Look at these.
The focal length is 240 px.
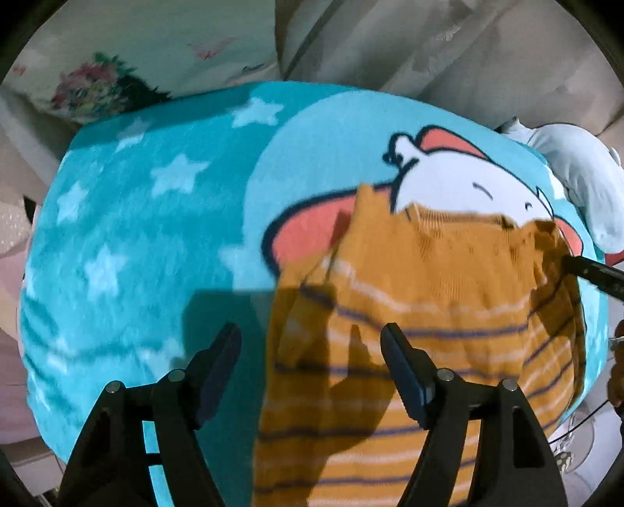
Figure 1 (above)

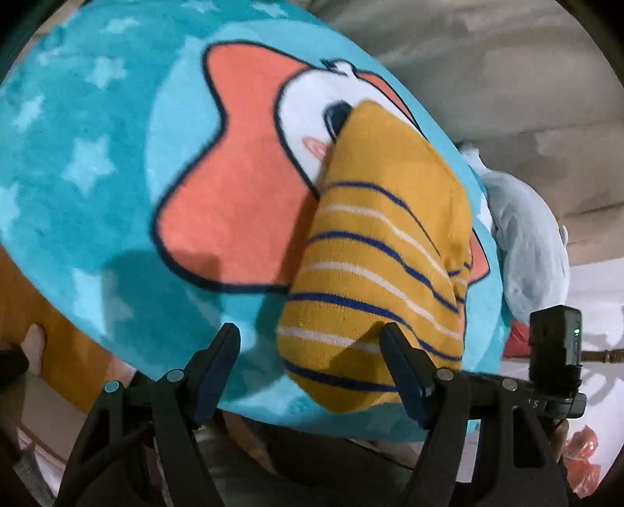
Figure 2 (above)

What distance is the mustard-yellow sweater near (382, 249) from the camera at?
About 151 millimeters
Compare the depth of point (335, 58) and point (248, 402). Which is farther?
Point (335, 58)
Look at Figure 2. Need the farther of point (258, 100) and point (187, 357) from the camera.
Point (258, 100)
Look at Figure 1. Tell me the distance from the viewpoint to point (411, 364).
About 80 millimeters
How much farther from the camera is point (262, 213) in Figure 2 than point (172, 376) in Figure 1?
117 millimeters
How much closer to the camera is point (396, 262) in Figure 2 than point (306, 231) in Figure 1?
40 millimeters
